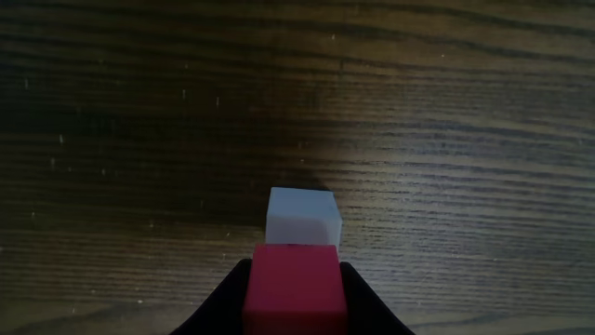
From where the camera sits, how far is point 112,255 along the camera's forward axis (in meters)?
0.134

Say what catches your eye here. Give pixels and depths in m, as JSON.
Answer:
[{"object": "red cube", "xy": [293, 288], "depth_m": 0.079}, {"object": "pale cube", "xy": [304, 216], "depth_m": 0.106}]

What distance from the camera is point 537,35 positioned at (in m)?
0.111

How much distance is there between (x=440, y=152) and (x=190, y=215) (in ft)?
0.355

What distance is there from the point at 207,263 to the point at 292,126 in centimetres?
7.3

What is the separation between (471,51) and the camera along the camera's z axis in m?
0.112

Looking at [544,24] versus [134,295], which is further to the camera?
[134,295]

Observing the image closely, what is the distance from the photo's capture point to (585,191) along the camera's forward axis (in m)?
0.128

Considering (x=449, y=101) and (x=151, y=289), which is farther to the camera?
(x=151, y=289)

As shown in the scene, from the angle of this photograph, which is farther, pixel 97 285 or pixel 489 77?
pixel 97 285

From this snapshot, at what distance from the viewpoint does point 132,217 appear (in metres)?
0.130

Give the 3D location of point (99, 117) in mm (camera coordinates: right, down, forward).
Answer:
(-76, -20, 118)

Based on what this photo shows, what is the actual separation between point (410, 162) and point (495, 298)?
83mm

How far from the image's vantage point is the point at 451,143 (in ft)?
0.400

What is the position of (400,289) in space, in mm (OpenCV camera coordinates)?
(51, 57, 141)

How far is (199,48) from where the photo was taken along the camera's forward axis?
111 millimetres

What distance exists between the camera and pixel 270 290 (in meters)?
0.078

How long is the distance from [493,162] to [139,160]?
0.478ft
